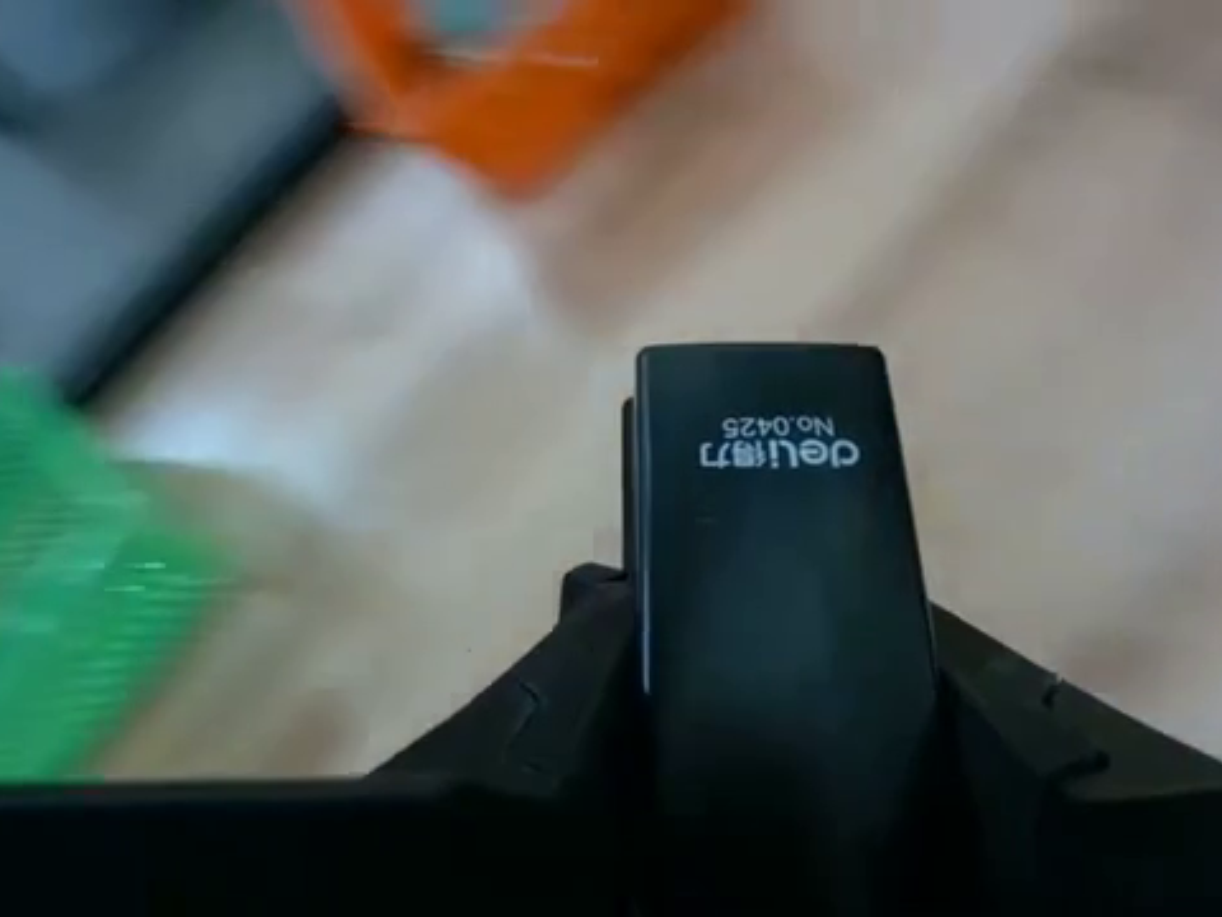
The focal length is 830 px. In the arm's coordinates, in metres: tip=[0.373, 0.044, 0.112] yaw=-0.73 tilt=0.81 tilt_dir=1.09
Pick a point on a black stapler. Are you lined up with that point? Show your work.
Black stapler: pixel (780, 587)
Where the gripper would land if lowered vertically: (758, 609)
Gap right in the image ≈ 0.007 m
Gap up in the image ≈ -0.006 m, ignoring height (the point only appears above the landing spot because of the viewpoint)
Image right, in the arm's axes = (cos(yaw), sin(yaw)) = (cos(-0.73), sin(-0.73)) = (0.745, -0.667)
Image up, in the arm's axes = (-sin(yaw), cos(yaw)) = (0.667, 0.745)
Move = gap right * image right + gap up * image up = 0.007 * (0.745, -0.667) + (-0.006) * (0.667, 0.745) = (0.001, -0.009) m
New position = tip + move = (0.373, 0.044) + (0.001, -0.009) = (0.374, 0.035) m
Distance to move = sqrt(0.001^2 + (-0.009)^2) = 0.009 m
Lined up (within 0.02 m)? 0.009 < 0.02, so yes
